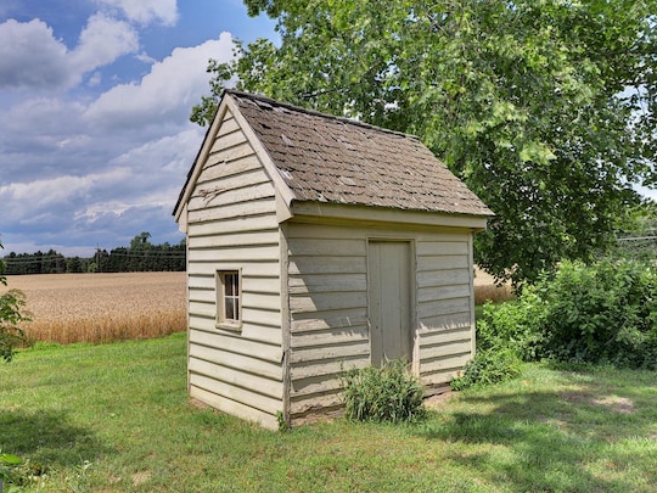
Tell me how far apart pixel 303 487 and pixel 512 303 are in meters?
8.88

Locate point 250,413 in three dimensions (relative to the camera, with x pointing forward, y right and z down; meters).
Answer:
(6.90, -1.12, 2.36)

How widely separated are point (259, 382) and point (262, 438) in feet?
2.82

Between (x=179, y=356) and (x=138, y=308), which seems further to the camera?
(x=138, y=308)

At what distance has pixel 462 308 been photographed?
902 centimetres

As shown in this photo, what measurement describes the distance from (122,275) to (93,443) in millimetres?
36032

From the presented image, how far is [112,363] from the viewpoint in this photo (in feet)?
36.7

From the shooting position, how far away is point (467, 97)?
1162 cm

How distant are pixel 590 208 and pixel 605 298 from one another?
6.49 m

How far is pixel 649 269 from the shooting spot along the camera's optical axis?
1086 cm

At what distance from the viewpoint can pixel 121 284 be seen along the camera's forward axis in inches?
1218

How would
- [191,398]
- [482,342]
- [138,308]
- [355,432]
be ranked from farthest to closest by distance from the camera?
[138,308]
[482,342]
[191,398]
[355,432]

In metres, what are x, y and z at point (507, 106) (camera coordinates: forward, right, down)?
(10.75, 3.87, -3.02)

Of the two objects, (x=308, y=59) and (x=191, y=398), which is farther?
(x=308, y=59)

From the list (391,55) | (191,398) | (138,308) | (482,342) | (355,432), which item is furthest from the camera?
(138,308)

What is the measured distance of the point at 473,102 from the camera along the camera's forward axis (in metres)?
11.7

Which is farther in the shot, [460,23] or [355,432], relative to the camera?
[460,23]

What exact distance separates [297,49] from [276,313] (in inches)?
479

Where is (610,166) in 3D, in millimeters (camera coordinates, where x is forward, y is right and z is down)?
(14486, 8109, -2318)

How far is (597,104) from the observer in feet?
43.9

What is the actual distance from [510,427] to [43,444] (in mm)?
5853

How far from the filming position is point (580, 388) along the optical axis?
8320mm

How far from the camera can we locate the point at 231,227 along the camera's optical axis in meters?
7.37
